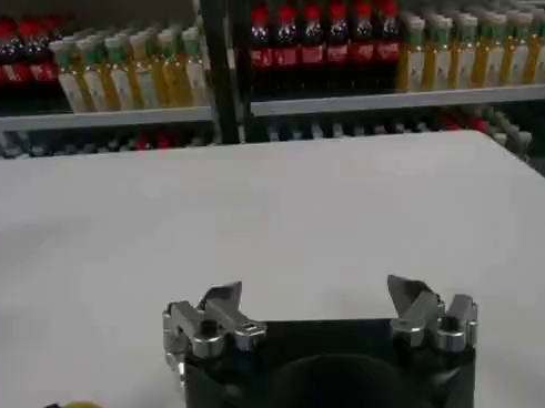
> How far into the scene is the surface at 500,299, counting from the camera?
Around 28.4 centimetres
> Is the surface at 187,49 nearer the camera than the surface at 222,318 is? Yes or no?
No
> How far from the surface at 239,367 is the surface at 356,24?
Around 106.5 centimetres
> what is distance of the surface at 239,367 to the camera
Around 12.7 centimetres
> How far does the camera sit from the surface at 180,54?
Around 108.2 centimetres
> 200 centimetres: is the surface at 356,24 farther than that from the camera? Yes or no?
No
